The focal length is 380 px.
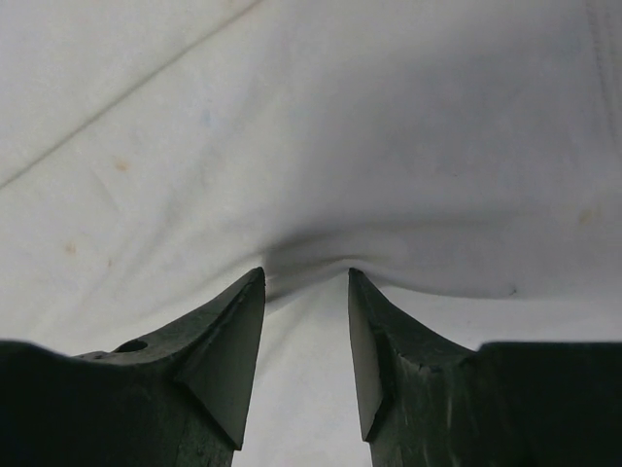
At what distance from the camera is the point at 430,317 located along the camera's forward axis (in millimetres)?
158

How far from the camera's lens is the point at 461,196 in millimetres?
130

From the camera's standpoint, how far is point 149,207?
0.145 meters

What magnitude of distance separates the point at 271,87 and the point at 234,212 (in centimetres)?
4.8

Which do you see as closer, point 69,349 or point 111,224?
point 111,224

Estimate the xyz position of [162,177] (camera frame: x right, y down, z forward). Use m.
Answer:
(-0.057, -0.020, 0.138)

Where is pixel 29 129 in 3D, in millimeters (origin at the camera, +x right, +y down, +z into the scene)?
(-103, -36, 135)

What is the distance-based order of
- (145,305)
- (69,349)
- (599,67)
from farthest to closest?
(69,349), (145,305), (599,67)

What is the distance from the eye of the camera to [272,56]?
0.114m

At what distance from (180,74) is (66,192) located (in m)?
0.069

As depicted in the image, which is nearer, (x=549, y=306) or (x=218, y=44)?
(x=218, y=44)

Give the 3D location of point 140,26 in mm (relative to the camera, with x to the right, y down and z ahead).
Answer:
(-54, -62, 114)

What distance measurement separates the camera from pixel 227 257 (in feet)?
0.501

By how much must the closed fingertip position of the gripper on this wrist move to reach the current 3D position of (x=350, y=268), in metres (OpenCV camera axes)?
(0.018, -0.004, -0.001)

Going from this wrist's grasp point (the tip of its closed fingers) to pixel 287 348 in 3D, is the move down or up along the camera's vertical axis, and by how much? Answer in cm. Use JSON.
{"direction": "down", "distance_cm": 3.5}

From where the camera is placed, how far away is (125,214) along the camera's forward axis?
0.148 metres

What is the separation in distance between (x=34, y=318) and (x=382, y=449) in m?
0.183

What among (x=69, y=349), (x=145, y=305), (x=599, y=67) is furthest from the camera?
(x=69, y=349)

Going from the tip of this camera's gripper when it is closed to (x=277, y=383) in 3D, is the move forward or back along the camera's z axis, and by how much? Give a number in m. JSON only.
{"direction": "forward", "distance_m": 0.040}

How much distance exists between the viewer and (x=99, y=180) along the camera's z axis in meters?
0.142

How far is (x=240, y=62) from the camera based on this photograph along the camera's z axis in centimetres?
11.6

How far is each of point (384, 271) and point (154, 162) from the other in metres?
0.094

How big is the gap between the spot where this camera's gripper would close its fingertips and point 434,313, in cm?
5.5

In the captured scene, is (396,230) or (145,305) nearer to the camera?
(396,230)

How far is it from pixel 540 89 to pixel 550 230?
0.049 m

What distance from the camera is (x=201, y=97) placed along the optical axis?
0.123m
